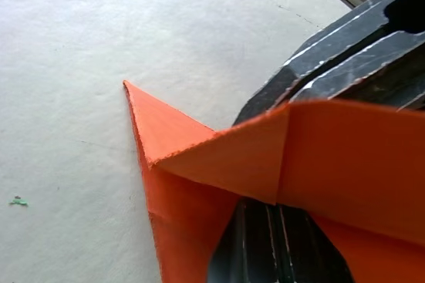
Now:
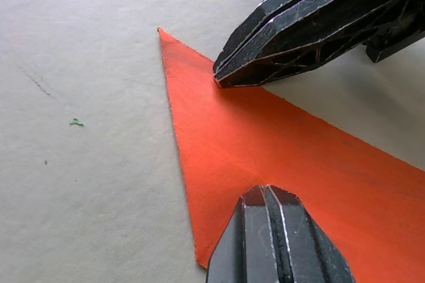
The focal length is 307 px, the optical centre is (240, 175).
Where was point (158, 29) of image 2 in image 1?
[124, 82]
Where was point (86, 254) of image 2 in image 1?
out of view
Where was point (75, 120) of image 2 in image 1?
[16, 198]
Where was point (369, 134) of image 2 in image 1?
hidden
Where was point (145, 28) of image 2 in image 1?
[109, 76]
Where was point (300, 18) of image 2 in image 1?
moved
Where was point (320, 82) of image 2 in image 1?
hidden
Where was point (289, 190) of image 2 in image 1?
hidden
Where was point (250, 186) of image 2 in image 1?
hidden
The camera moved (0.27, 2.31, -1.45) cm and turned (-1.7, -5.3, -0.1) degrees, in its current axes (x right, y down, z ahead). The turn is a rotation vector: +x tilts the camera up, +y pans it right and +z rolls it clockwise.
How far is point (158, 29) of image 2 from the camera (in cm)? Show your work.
Match in image 1: (124, 82)
Lens distortion: small
Without the rotation = (124, 82) rotated by (1.7, 5.3, 0.1) degrees = (155, 75)
Disparity in y = 75 - 29 = 46 px
Pixels from centre = 75 - 175 = -100 px
Depth = (focal length * move down - pixels from centre * move ahead) / disparity = (307 * 2.31 - (-100) * (-1.45)) / 46 = (709.17 - 145) / 46 = 564.17 / 46 = 12.3 cm
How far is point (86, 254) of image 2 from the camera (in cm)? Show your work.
Match in image 1: out of view, so can't triangulate
Estimated depth: about 9.0 cm
